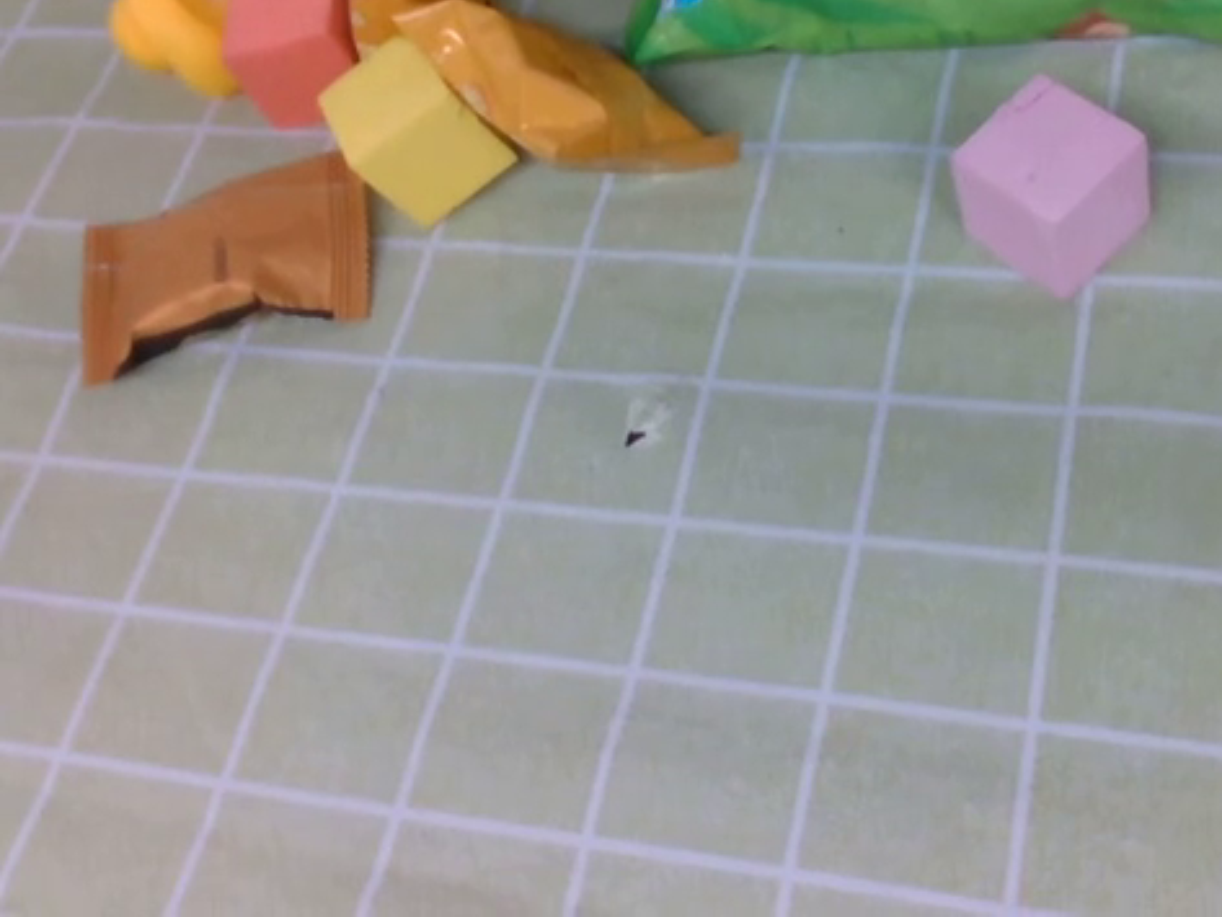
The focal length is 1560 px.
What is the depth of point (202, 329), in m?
0.448
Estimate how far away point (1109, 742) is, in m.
0.341
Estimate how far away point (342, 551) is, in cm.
40.8
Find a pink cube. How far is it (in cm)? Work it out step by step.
Pixel: (1052, 174)
Opposite edges: (989, 249), (1119, 119)
Span in the image = sqrt((1119 - 989)^2 + (249 - 119)^2) = 184 px
Physical span ≈ 4.7 cm
Distance = focal length * physical span / span in the image = 1560 * 4.7 / 184 = 39.8 cm
